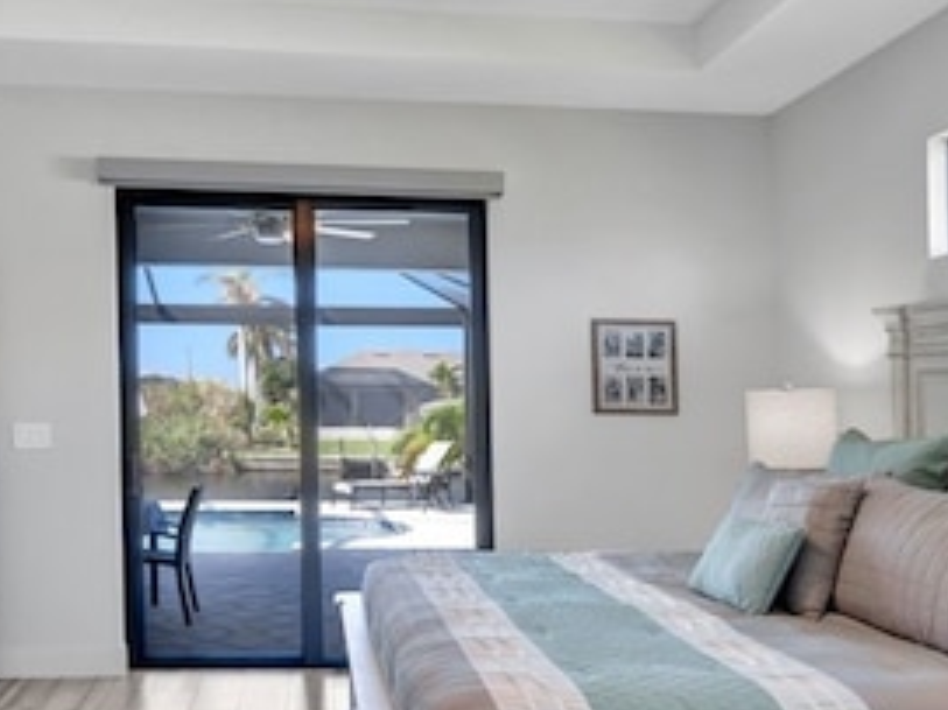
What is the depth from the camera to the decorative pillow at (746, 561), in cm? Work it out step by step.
Edges: (783, 520), (742, 613)
Actual span across the line of sight ≈ 27.6 cm
Apparent span = √((783 − 742)² + (613 − 520)²) = 102 px
Focal length ≈ 960 px
Depth = focal length × actual span ÷ apparent span = 960 × 27.6 ÷ 102 = 259.8 cm
